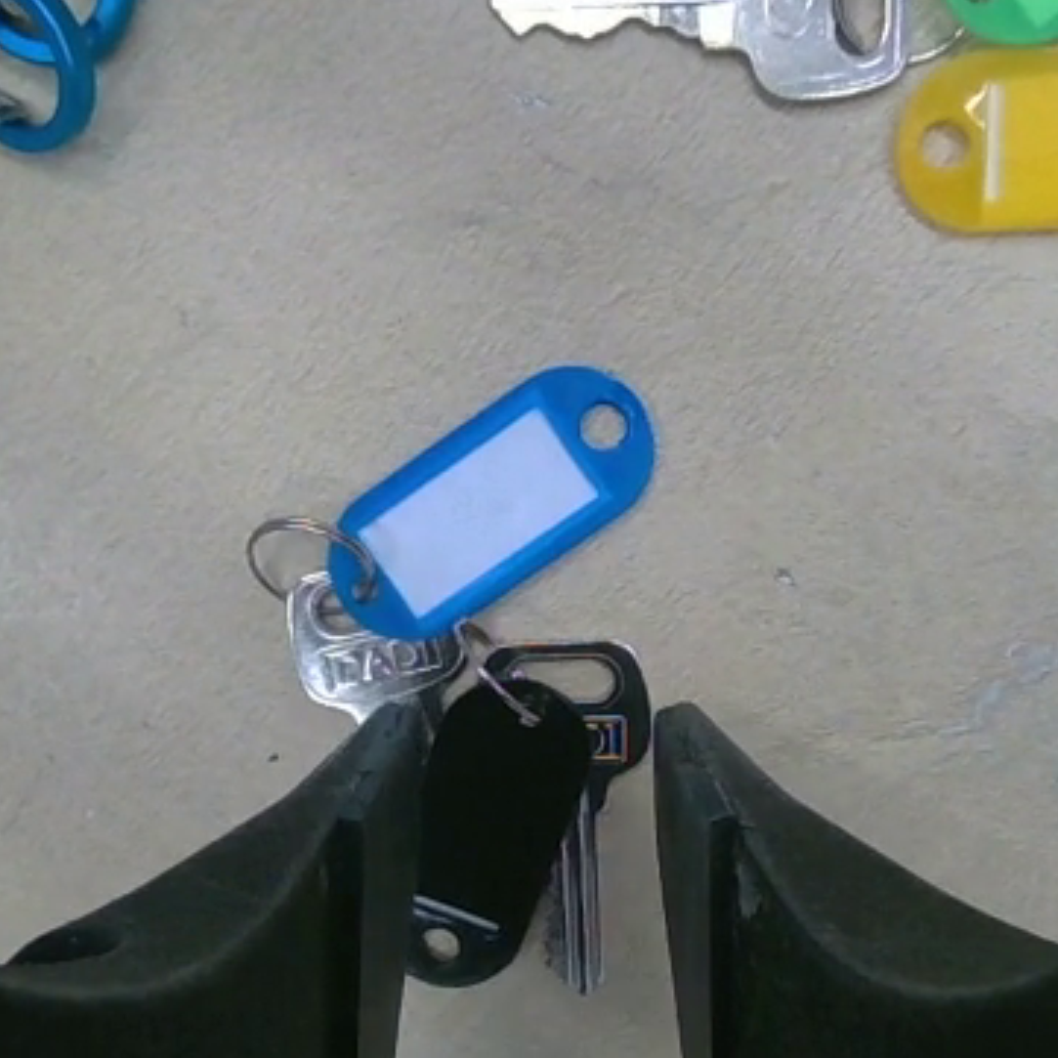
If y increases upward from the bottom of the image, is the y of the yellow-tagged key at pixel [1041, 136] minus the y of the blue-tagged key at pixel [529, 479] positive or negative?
positive

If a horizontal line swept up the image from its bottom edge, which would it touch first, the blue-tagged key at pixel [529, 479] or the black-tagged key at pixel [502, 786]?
the black-tagged key

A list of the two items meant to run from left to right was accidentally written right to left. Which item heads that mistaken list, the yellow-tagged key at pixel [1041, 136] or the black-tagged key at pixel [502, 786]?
the yellow-tagged key

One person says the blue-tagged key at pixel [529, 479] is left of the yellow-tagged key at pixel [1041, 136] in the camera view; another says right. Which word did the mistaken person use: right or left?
right

